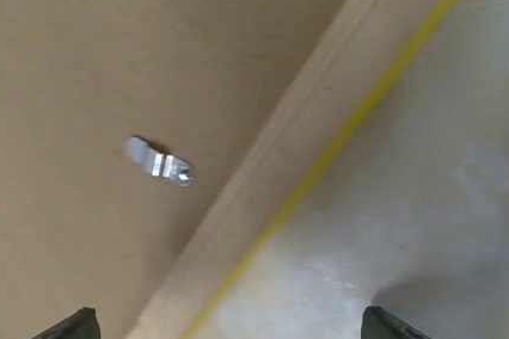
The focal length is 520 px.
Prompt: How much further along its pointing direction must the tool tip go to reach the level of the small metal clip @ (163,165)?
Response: 4.2 cm ahead.

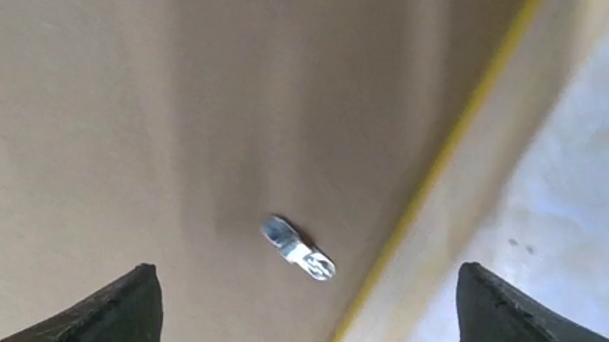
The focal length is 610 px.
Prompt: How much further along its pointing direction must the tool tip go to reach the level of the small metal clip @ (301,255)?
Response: 1.6 cm ahead.

